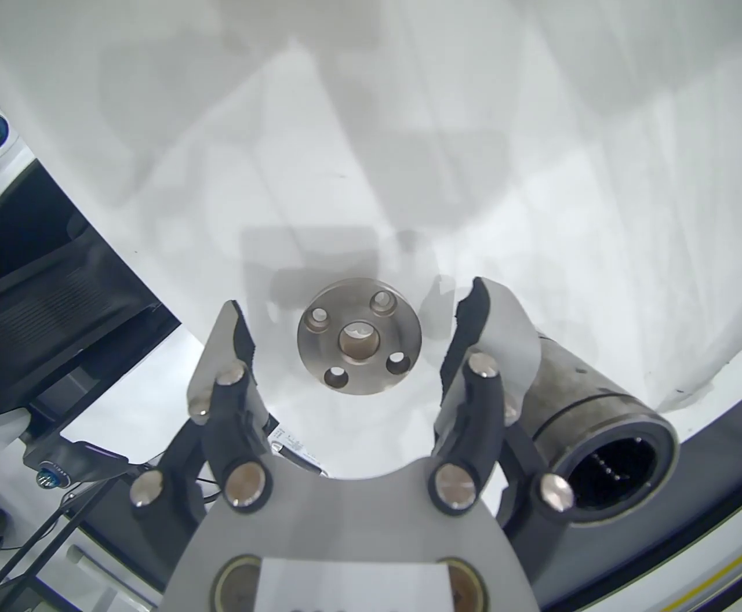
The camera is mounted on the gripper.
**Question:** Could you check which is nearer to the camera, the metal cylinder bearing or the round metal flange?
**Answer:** The nearer one is the metal cylinder bearing.

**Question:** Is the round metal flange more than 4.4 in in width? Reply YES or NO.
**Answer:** NO

